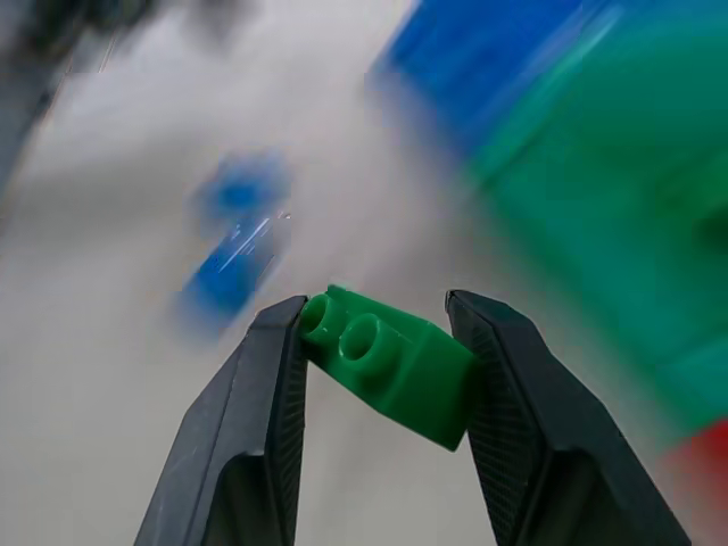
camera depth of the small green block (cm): 7
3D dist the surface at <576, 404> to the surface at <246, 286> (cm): 14
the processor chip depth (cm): no processor chip visible
